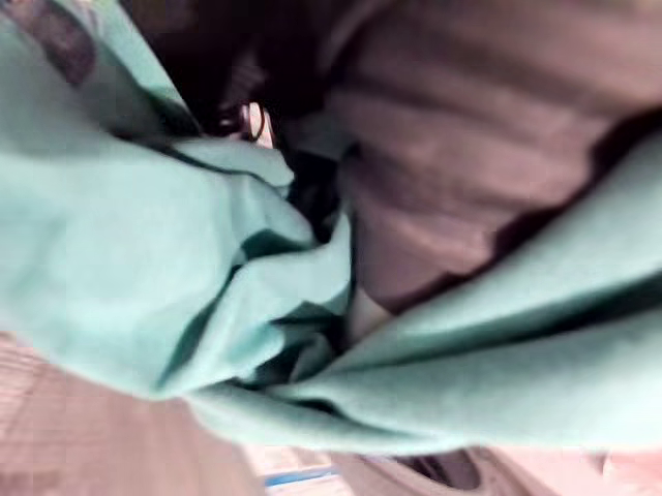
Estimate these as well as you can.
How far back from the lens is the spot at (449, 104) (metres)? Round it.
0.04 metres, roughly.

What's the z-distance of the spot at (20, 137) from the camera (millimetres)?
44 millimetres from the camera.

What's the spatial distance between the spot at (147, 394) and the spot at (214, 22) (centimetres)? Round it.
Estimated: 8 centimetres.

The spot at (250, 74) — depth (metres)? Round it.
Roughly 0.08 metres from the viewpoint.

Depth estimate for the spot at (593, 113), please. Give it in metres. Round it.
0.03 metres, roughly.

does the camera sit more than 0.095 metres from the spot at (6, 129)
No

